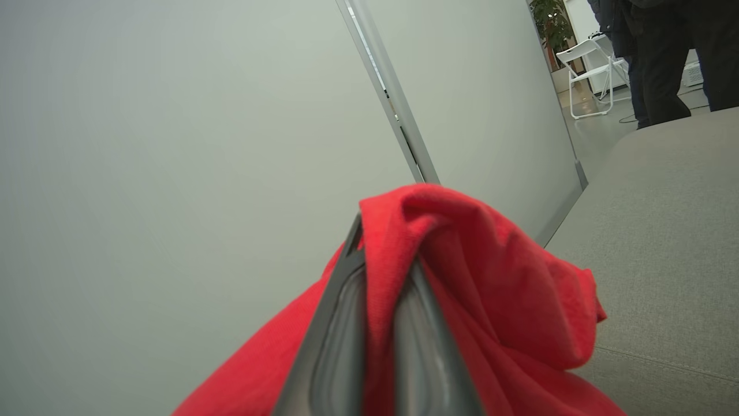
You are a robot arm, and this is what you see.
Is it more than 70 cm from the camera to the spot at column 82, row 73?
No.
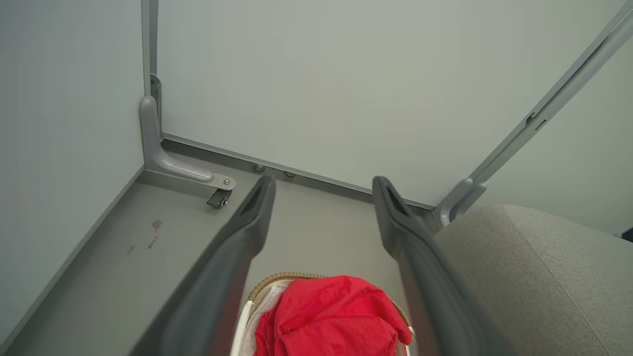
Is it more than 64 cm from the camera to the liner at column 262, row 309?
No.
